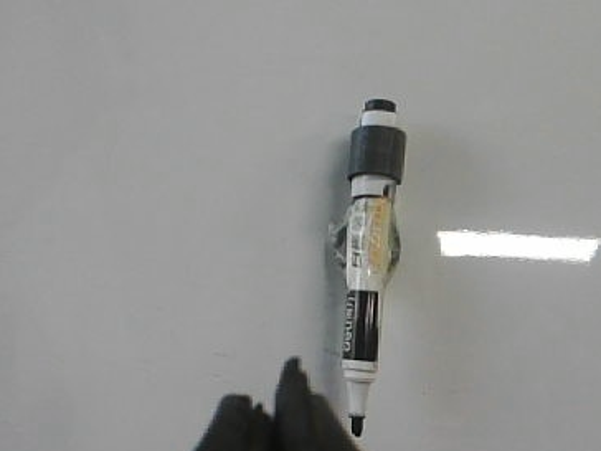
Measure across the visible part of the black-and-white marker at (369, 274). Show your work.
Real size: about 14.0 cm
Opposite edges: (360, 433), (380, 99)
Size in pixels = sqrt((380 - 360)^2 + (433 - 99)^2) = 335 px
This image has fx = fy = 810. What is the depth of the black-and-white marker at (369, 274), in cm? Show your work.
Depth = focal length * real size / size in pixels = 810 * 14.0 / 335 = 33.9 cm
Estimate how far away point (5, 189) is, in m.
0.357
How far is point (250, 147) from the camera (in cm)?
36.1
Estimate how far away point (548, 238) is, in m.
0.358
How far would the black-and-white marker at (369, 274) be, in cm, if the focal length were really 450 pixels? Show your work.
Depth = focal length * real size / size in pixels = 450 * 14.0 / 335 = 18.8 cm
